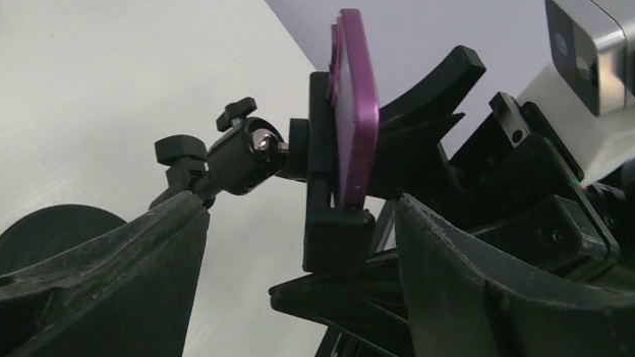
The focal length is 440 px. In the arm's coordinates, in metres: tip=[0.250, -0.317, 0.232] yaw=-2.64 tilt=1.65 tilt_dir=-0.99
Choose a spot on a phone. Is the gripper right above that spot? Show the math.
Phone: at (352, 110)
Where the gripper would land: (298, 199)
Offset right in the picture ≈ -0.009 m (measured in the arm's xy plane; from this camera angle, the point appears right of the landing spot)
Offset up in the picture ≈ 0.011 m
Picture right, in the arm's axes = (cos(yaw), sin(yaw)) = (cos(-2.64), sin(-2.64)) = (-0.877, -0.481)
Picture up, in the arm's axes = (-sin(yaw), cos(yaw)) = (0.481, -0.877)
Move = offset right × picture right + offset up × picture up = -0.009 × (-0.877, -0.481) + 0.011 × (0.481, -0.877) = (0.013, -0.005) m
New position = tip + move = (0.250, -0.317) + (0.013, -0.005) = (0.263, -0.322) m
Distance to move = √(0.013² + (-0.005)²) = 0.014 m
Lined up (within 0.02 m)? 0.014 < 0.02, so yes
